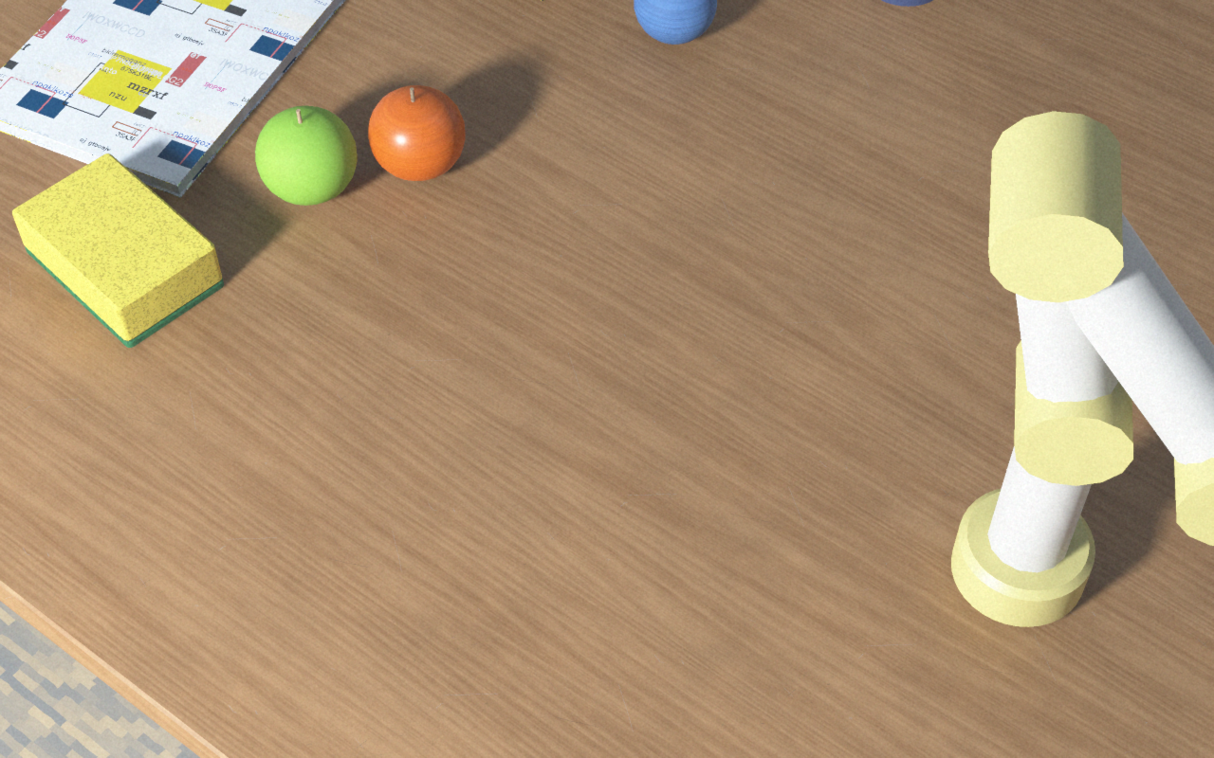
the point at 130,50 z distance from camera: 125.7cm
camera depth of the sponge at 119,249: 111.2cm
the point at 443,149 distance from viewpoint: 116.5cm
